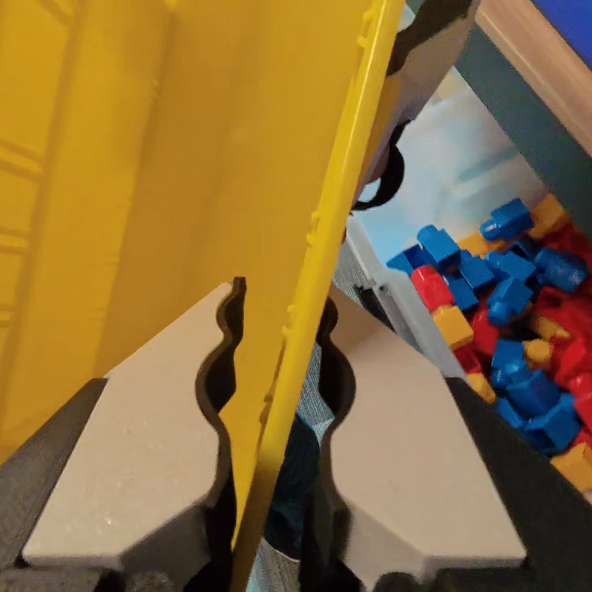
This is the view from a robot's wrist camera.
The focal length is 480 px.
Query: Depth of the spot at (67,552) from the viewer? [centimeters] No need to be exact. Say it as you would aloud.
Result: Six centimetres
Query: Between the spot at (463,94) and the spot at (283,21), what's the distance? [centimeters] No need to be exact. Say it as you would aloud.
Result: Thirty-eight centimetres
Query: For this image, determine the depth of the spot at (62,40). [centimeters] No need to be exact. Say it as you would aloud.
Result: Fifteen centimetres
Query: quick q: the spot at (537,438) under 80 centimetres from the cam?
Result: Yes
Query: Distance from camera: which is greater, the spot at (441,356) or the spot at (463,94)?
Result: The spot at (463,94)
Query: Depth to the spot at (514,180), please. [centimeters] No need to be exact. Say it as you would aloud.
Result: Sixty-two centimetres
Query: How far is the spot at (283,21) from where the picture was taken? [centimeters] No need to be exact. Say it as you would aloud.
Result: Twenty centimetres
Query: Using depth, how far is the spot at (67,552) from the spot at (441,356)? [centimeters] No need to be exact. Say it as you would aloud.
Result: Thirty-eight centimetres
